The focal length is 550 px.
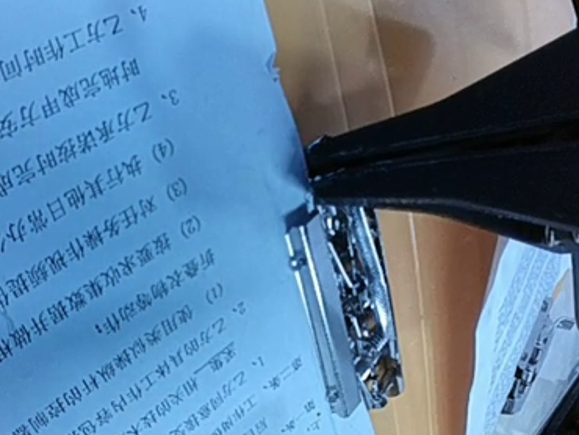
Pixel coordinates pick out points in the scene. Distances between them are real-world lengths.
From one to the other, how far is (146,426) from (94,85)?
2.95 inches

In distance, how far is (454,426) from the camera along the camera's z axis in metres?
0.250

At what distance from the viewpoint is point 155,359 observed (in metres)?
0.116

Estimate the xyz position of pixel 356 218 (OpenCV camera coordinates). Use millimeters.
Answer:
(18, 0, 152)

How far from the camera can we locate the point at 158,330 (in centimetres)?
11.6

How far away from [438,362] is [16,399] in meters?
0.174

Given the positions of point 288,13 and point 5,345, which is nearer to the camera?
point 5,345

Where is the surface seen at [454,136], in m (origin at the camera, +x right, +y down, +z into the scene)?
(0.036, -0.018, 0.117)

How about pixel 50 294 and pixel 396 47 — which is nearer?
pixel 50 294

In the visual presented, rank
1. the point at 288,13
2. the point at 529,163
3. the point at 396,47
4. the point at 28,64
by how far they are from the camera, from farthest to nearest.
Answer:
the point at 396,47, the point at 288,13, the point at 529,163, the point at 28,64

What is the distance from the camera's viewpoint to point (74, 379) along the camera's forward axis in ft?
0.333

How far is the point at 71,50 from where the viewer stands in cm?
9.2

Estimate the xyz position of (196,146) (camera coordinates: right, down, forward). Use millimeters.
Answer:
(-20, -15, 116)

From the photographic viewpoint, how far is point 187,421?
125 millimetres

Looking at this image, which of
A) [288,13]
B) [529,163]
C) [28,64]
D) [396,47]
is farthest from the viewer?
[396,47]

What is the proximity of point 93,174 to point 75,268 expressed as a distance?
0.018 m

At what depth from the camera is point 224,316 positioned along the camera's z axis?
129 millimetres

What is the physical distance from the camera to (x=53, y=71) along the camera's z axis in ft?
0.296

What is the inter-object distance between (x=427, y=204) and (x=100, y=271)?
0.073 m

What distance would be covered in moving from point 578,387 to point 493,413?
28.0 cm

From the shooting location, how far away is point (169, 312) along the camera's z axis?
11.7cm

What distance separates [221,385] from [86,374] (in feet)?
0.127

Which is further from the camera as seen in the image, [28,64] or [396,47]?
[396,47]
